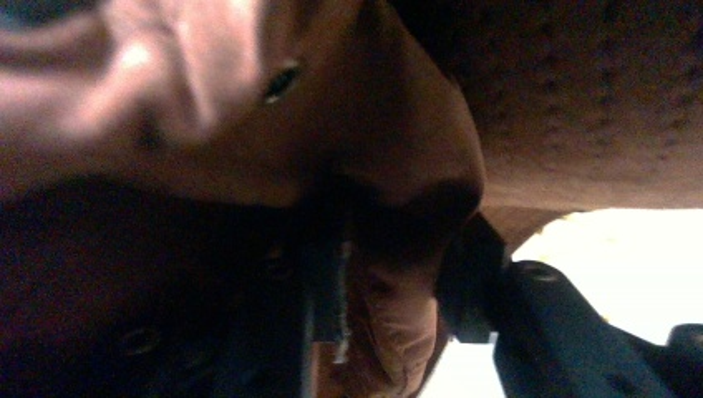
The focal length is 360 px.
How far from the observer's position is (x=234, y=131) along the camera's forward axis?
0.07 meters

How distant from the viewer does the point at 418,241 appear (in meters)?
0.09

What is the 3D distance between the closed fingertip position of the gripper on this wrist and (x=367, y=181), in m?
0.03

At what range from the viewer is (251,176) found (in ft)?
0.26

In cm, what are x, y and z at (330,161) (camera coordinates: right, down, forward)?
(-0.5, -0.9, 8.6)

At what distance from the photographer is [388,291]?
0.11 metres

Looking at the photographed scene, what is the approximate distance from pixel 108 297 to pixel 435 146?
0.259 feet

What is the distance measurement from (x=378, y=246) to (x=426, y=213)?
0.052 ft

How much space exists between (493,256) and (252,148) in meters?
0.06

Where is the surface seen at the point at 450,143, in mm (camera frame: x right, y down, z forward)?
(23, -13, 82)

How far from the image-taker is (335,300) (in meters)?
0.08

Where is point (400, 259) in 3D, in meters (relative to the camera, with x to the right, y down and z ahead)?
(0.013, 0.016, 0.097)

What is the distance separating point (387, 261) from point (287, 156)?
4.0cm

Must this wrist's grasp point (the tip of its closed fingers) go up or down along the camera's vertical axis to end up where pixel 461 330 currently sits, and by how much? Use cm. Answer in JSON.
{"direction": "down", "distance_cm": 2.3}

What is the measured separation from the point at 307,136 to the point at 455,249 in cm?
4.2

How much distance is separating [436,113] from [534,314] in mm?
44

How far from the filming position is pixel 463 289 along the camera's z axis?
0.260 feet

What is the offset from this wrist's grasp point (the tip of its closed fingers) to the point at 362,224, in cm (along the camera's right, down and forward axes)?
(-0.6, 0.0, -1.8)

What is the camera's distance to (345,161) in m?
0.09

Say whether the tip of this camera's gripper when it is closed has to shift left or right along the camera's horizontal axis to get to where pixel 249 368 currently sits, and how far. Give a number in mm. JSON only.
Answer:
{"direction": "left", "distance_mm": 24}

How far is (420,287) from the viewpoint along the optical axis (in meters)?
0.10

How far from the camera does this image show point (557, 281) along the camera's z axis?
0.07 metres
